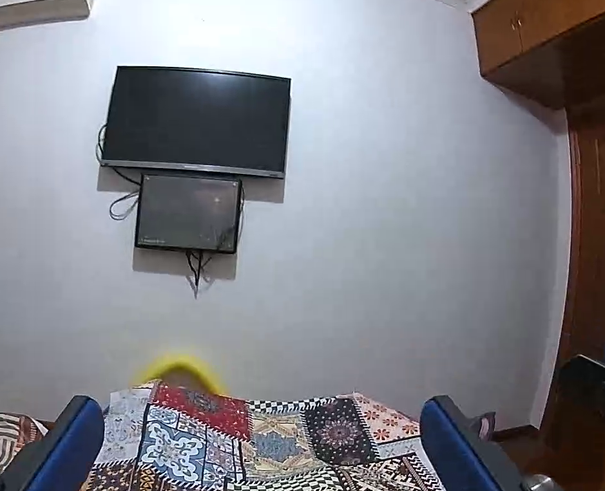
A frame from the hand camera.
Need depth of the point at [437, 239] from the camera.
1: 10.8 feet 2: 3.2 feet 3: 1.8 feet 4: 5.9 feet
4

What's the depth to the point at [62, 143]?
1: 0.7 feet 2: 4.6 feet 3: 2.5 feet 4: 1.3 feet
2

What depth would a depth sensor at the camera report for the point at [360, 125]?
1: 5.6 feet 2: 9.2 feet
1

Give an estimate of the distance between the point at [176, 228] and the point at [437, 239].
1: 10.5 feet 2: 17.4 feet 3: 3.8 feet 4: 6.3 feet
3

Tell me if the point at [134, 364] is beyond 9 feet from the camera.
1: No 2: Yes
1

